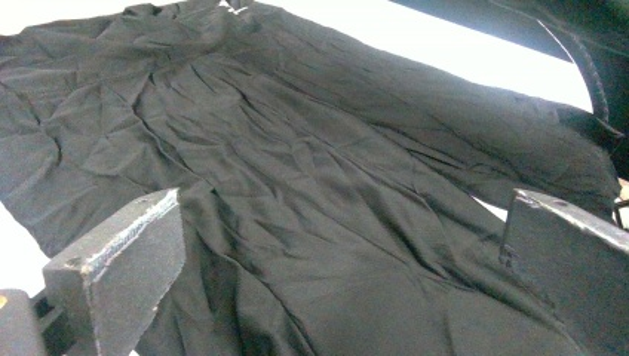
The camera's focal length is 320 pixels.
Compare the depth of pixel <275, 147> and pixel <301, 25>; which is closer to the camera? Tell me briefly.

I'd say pixel <275, 147>.

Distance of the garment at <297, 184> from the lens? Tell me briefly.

Around 20.0 centimetres.

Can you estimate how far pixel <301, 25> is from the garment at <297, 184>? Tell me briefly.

About 26.1 centimetres apart.

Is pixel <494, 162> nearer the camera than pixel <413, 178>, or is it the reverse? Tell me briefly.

That's pixel <413, 178>.

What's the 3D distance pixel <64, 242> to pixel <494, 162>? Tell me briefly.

Roughly 28.1 centimetres.

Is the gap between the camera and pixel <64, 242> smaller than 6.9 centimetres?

no

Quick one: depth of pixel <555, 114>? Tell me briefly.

Looks like 32.8 centimetres.

